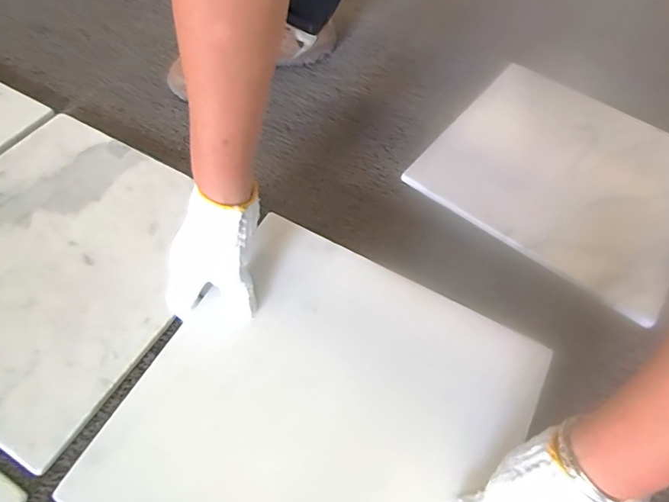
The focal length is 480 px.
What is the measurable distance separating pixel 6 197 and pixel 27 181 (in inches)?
1.10

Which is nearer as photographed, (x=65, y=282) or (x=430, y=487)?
(x=430, y=487)

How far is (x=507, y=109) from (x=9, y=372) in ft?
2.117

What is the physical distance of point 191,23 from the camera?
302 millimetres

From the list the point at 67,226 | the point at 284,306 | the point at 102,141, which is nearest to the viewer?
the point at 284,306

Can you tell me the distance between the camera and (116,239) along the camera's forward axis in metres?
0.502

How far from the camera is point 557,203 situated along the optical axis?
1.830ft

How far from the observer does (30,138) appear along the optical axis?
570 millimetres

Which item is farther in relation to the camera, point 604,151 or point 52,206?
point 604,151

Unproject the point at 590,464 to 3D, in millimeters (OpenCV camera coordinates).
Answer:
(146, 121, 278)

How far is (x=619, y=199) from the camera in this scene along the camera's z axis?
21.64 inches

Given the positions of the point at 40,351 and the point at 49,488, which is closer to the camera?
the point at 49,488

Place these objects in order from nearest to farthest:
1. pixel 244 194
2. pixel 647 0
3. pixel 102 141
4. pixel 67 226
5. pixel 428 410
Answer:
1. pixel 244 194
2. pixel 428 410
3. pixel 67 226
4. pixel 102 141
5. pixel 647 0

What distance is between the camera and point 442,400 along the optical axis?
1.352 ft

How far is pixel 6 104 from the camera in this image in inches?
24.74

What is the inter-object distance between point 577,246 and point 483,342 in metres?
0.168

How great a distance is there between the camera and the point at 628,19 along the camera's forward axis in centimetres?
120.4

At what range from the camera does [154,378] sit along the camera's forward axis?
0.411 meters

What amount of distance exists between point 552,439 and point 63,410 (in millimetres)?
372

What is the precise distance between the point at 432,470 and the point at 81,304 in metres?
0.348

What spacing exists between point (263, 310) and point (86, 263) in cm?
19.1

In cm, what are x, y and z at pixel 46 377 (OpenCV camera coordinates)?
(-24.6, 10.7, 41.2)

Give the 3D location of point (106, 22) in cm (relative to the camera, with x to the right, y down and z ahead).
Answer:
(-37.9, -38.1, 77.8)
